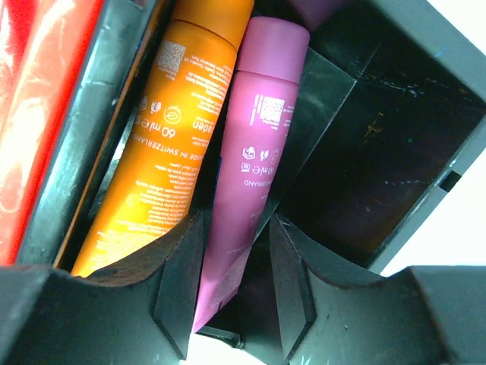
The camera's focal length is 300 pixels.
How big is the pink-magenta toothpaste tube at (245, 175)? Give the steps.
Real span ≈ 14.3 cm
Edges: (214, 313), (280, 20)
Span in pixels = sqrt((280 - 214)^2 + (313 - 20)^2) = 300 px
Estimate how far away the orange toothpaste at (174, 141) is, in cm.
11.6
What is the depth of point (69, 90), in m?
0.068
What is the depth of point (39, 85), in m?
0.066
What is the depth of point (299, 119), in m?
0.163
